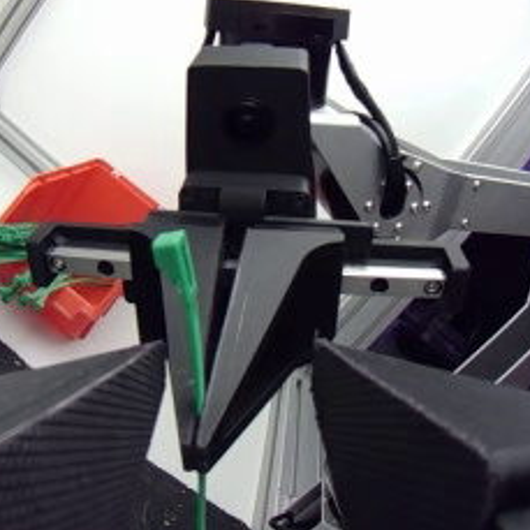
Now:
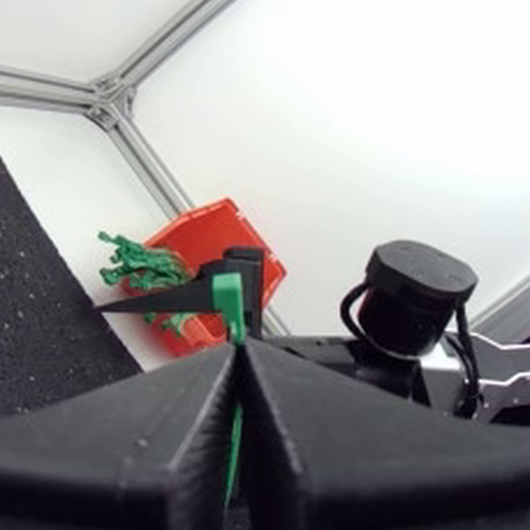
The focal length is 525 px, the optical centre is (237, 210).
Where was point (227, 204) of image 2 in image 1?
[98, 165]
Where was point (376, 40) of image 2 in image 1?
out of view
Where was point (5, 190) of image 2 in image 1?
out of view
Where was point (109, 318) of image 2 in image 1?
out of view
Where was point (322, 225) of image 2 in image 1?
hidden
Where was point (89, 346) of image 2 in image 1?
out of view
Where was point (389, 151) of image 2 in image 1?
hidden
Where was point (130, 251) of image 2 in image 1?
out of view
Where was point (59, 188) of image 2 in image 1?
out of view
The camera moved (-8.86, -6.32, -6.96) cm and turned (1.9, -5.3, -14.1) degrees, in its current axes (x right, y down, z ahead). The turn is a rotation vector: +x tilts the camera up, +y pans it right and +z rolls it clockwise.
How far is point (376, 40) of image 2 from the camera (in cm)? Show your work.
Same point in image 1: out of view, so can't triangulate
Estimated depth ≈ 80.6 cm
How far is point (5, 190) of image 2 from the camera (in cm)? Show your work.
Same point in image 1: out of view, so can't triangulate
Estimated depth ≈ 52.7 cm
